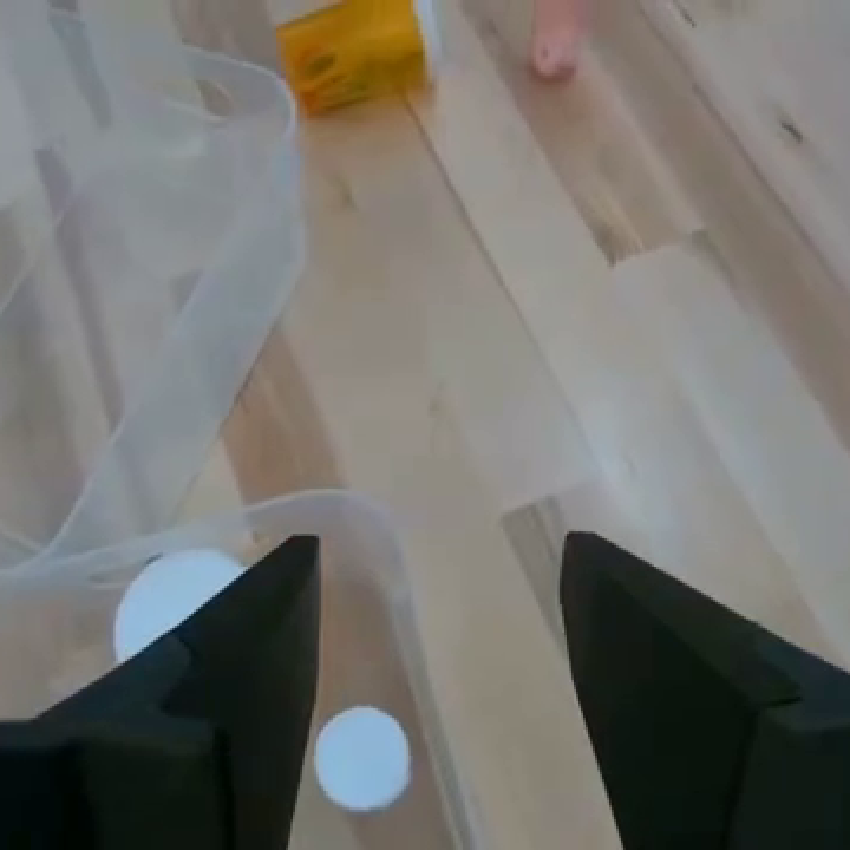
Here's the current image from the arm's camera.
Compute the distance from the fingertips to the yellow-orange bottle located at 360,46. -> 30.2 cm
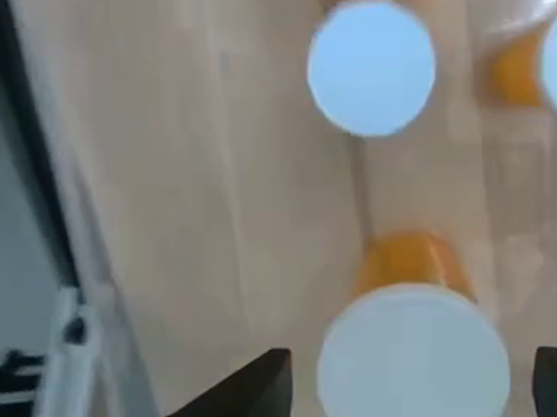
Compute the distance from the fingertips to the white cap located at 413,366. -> 1.8 cm
